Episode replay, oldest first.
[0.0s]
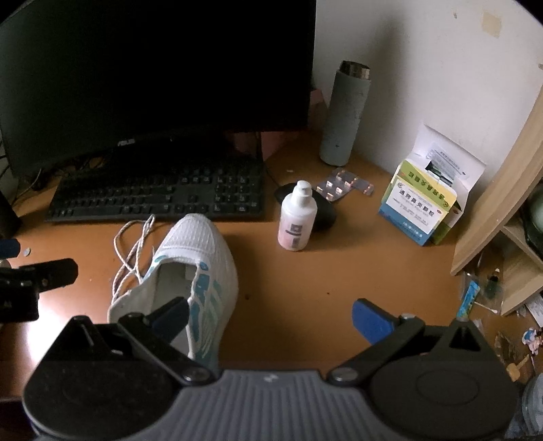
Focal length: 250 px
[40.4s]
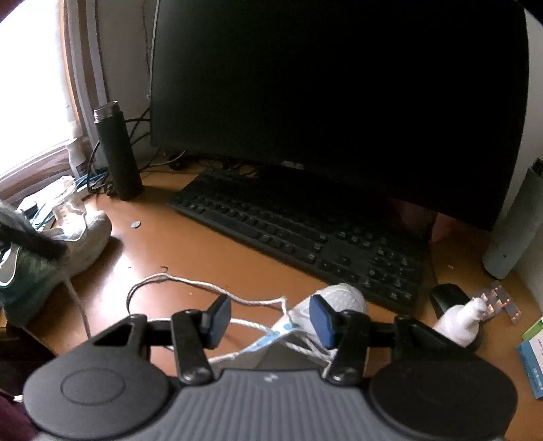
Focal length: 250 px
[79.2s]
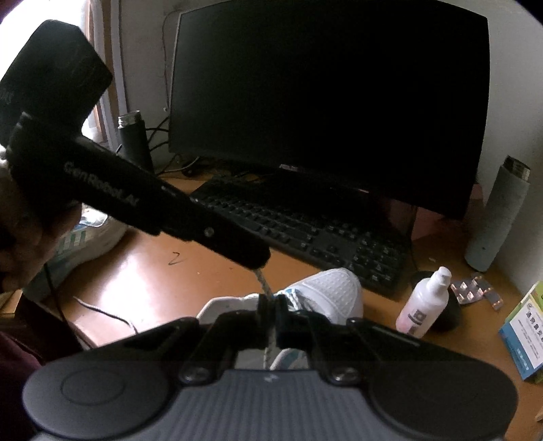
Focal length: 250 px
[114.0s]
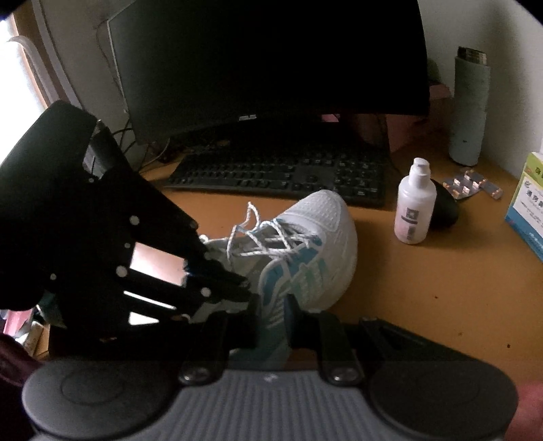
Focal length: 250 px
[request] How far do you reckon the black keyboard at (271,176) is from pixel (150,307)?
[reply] approx 12.4 inches
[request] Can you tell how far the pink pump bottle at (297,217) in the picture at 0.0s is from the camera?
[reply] About 12.0 inches from the camera.
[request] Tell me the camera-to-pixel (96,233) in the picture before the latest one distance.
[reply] I'd estimate 14.9 inches.
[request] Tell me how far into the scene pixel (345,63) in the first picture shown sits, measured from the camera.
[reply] Estimated at 13.3 inches.
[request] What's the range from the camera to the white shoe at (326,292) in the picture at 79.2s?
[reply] I'd estimate 10.4 inches.
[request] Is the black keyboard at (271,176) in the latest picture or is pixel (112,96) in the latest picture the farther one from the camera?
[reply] Pixel (112,96) in the latest picture is further away.
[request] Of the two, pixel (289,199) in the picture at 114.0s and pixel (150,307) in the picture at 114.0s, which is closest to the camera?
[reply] Pixel (150,307) in the picture at 114.0s is the nearer one.
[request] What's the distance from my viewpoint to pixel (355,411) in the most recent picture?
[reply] I'd estimate 1.6 inches.
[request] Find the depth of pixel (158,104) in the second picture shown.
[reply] 13.9 inches or so.
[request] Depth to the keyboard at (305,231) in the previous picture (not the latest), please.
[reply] Its depth is about 16.1 inches.
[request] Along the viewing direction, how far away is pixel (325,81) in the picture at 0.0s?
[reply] Its depth is about 18.5 inches.
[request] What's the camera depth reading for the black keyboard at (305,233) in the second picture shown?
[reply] Its depth is about 14.0 inches.
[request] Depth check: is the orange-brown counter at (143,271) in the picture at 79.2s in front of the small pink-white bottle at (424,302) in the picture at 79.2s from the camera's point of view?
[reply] No
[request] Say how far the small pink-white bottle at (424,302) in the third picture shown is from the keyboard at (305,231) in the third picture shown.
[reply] My estimate is 8.8 inches.
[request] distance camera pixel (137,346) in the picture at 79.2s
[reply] It's 2.5 inches away.
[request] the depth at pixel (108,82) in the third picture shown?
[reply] It's about 4.6 inches away.
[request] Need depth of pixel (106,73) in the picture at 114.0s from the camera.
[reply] Estimated at 19.2 inches.
